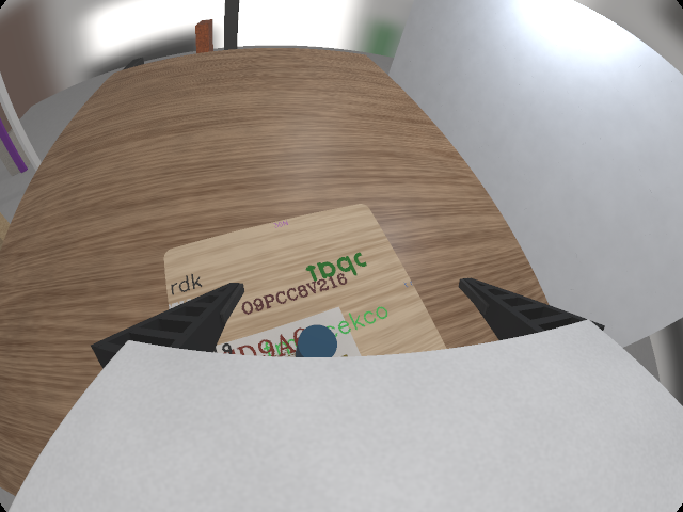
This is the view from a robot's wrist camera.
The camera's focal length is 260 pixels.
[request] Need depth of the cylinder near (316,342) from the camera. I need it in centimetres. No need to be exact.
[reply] 19 cm
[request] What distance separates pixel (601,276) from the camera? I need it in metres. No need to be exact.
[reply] 0.31 m
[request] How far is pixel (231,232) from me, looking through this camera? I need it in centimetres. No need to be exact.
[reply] 29 cm
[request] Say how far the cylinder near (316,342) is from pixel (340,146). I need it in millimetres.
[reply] 333 mm
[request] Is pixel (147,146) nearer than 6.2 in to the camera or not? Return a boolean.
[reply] False
